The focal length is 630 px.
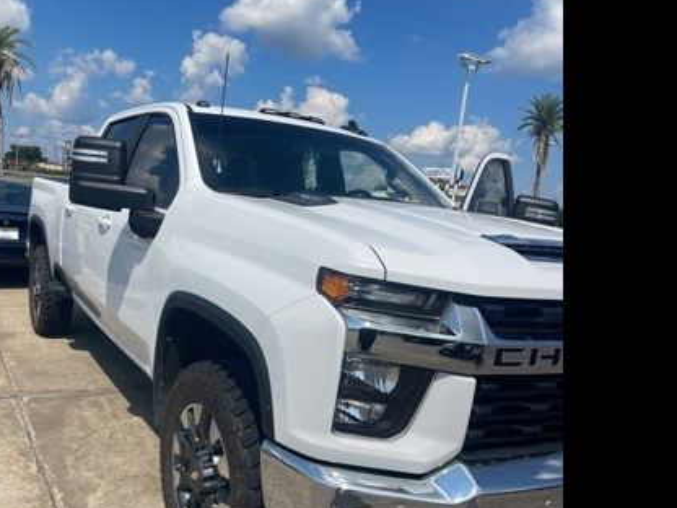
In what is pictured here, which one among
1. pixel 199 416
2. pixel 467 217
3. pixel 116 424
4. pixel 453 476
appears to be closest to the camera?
pixel 453 476

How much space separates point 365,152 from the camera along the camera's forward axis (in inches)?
157

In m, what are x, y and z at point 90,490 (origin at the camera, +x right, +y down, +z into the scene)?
(-1.27, 1.21, 3.03)

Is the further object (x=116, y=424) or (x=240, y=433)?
(x=116, y=424)

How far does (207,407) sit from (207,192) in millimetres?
1030

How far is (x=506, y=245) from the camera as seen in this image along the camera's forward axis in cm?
226

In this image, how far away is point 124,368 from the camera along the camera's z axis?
505 cm

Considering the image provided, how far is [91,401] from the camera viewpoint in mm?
4234

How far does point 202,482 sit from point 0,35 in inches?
1304

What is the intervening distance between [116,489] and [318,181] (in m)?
1.99

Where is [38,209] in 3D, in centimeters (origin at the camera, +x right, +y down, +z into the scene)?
(-284, -43, 571)

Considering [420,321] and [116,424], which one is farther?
[116,424]

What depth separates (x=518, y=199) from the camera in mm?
3537

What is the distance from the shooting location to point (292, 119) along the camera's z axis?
398 centimetres

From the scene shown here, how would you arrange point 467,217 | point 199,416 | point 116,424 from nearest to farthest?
point 199,416
point 467,217
point 116,424

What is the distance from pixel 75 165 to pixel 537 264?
6.84ft

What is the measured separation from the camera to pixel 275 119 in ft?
12.4

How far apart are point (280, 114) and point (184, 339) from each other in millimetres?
1835

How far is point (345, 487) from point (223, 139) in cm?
215

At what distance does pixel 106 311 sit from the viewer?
376 cm

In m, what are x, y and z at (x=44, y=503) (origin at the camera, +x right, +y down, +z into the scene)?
(-1.43, 1.22, 2.86)

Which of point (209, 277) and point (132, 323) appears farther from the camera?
point (132, 323)

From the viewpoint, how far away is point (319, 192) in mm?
3450
